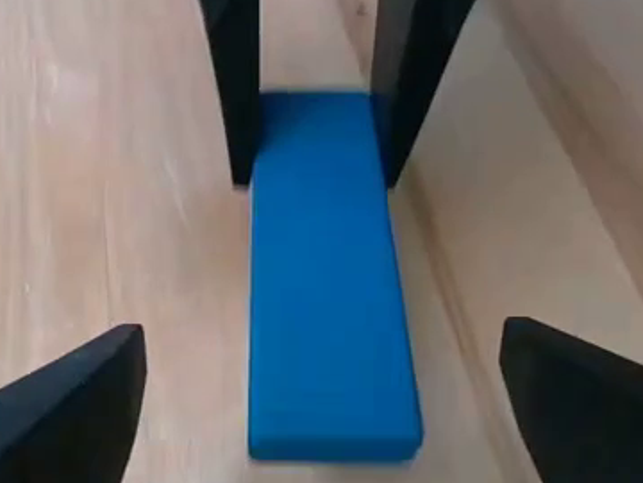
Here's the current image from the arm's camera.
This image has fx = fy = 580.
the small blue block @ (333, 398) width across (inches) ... 1.1
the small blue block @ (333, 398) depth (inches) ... 3.9
